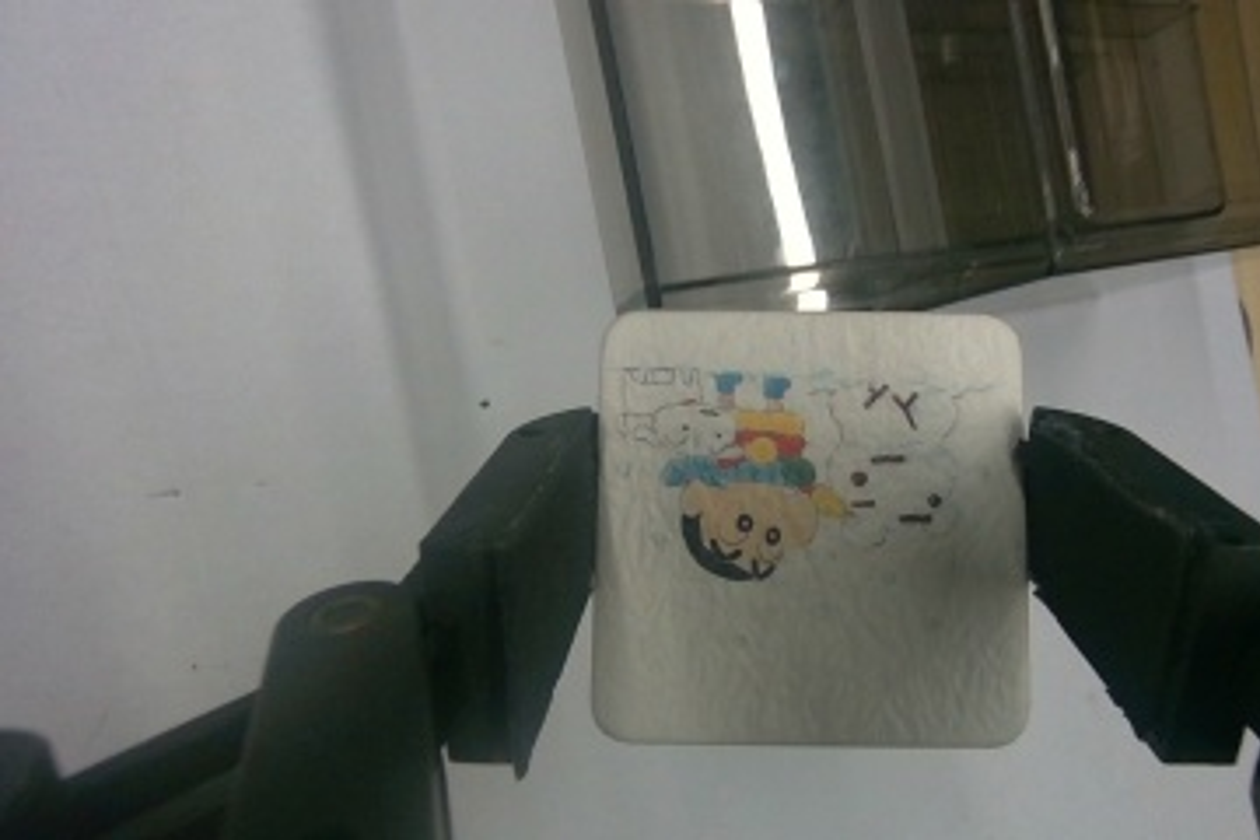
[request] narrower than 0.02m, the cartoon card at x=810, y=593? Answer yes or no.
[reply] No
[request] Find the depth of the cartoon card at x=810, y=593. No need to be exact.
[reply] 9cm
